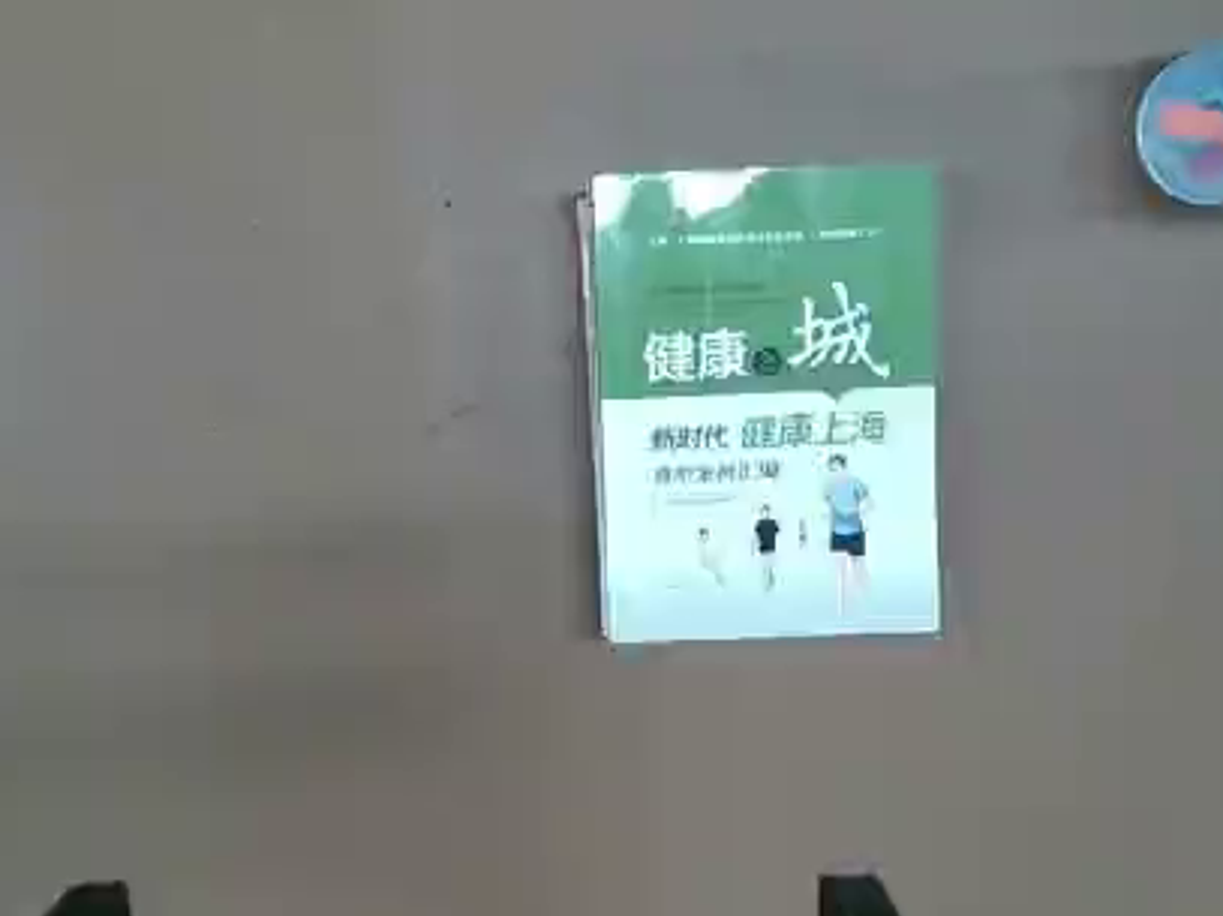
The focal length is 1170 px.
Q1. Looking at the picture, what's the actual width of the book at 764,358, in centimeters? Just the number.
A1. 17.6

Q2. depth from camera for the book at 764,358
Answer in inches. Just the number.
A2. 23.3

